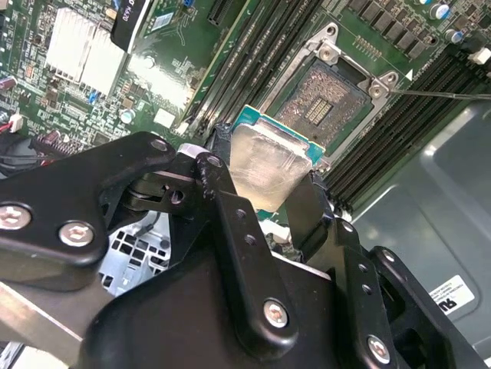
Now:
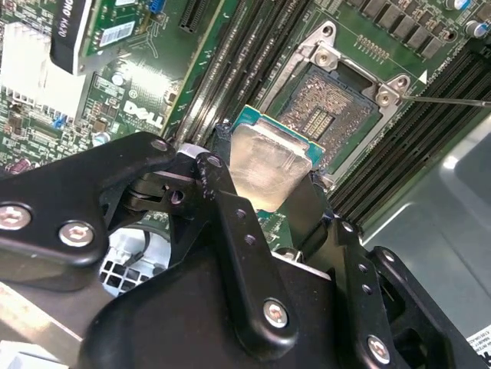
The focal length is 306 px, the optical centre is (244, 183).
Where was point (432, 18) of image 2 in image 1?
[418, 24]
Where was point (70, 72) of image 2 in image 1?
[125, 50]
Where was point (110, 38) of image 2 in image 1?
[158, 24]
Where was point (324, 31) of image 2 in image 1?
[328, 30]
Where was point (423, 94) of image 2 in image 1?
[409, 89]
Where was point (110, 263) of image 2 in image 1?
[122, 233]
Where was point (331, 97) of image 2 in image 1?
[331, 87]
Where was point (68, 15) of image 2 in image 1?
[132, 4]
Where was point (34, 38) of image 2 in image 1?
[80, 22]
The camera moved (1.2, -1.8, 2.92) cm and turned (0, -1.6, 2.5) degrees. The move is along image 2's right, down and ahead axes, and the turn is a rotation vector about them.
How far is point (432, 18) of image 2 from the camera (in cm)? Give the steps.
Match in image 1: (418, 24)
Lens distortion: small
With the camera's turn undone = (418, 24) rotated by (0, 1.6, -2.5) degrees = (422, 14)
Shift in x = 422 - 432 = -10 px
Pixels from centre = 422 - 244 = 178 px
Depth = (focal length * move right - pixels from centre * move ahead) / shift = (306 * 1.2 - 178 * 2.92) / (-10) = (367.2 - 519.76) / (-10) = -152.56 / (-10) = 15.3 cm
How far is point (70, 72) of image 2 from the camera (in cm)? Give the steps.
Match in image 1: (125, 50)
Lens distortion: small
With the camera's turn undone = (125, 50) rotated by (0, 1.6, -2.5) degrees = (129, 56)
Shift in x = 129 - 70 = 59 px
Pixels from centre = 129 - 244 = -115 px
Depth = (focal length * move right - pixels from centre * move ahead) / shift = (306 * 1.2 - (-115) * 2.92) / 59 = (367.2 - (-335.8)) / 59 = 703 / 59 = 11.9 cm
